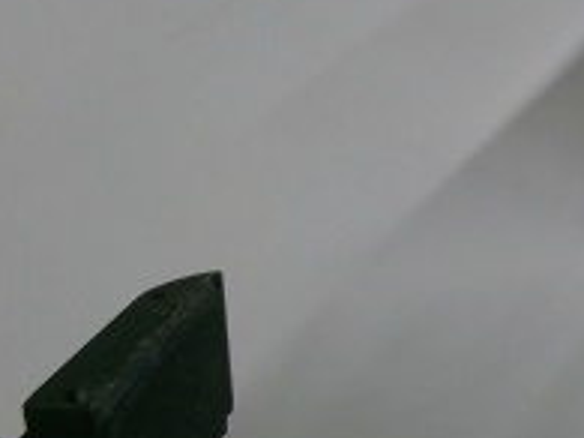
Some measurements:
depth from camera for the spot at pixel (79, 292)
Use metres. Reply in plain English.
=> Looking through the camera, the spot at pixel (79, 292) is about 0.211 m away.
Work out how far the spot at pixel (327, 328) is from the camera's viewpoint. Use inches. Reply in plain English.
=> The camera is separated from the spot at pixel (327, 328) by 7.4 in.
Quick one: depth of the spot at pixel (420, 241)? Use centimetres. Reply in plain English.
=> The depth of the spot at pixel (420, 241) is 20.1 cm.
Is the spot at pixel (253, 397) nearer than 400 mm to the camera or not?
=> Yes
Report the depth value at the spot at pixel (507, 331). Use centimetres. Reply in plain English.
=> Measured from the camera, the spot at pixel (507, 331) is 17.6 cm away.
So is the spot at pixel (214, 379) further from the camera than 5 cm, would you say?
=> Yes
